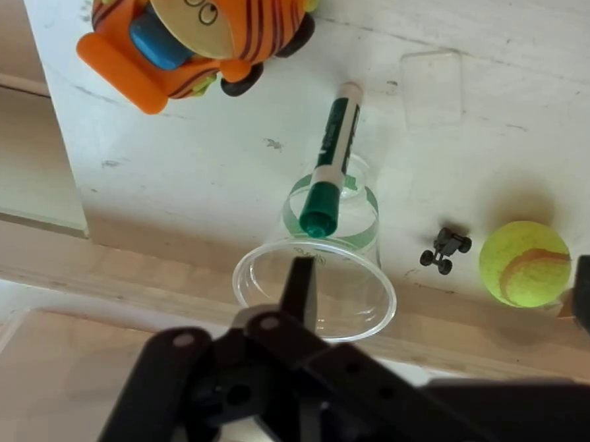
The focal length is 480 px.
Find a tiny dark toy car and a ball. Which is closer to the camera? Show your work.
Tiny dark toy car: at (444, 250), depth ≈ 37.8 cm
Ball: at (525, 263), depth ≈ 32.4 cm
Comparison: 32.4 < 37.8
Answer: ball
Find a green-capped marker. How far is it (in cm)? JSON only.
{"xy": [331, 159], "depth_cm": 24.8}
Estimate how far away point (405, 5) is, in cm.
26.3
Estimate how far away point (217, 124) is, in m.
0.333
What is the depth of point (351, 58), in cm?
28.8
